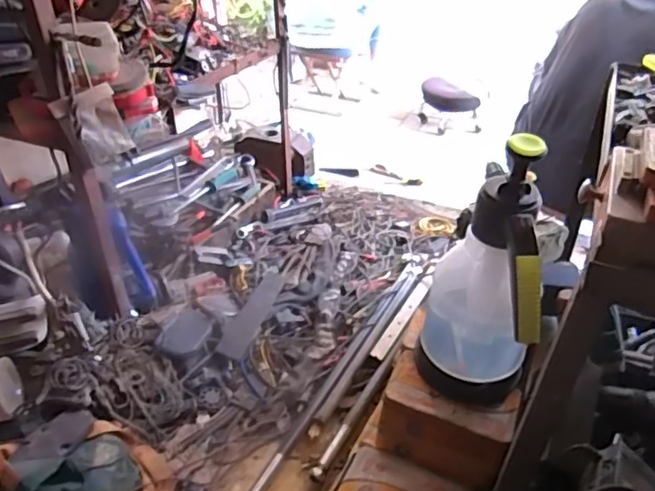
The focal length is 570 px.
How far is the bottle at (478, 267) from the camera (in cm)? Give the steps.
Opposite edges: (525, 132), (462, 402)
True size ≈ 32.3 cm
Apparent size = √((525 − 462)² + (402 − 132)²) = 277 px
Distance from the camera = focal length × true size / apparent size = 570 × 32.3 / 277 = 66.5 cm
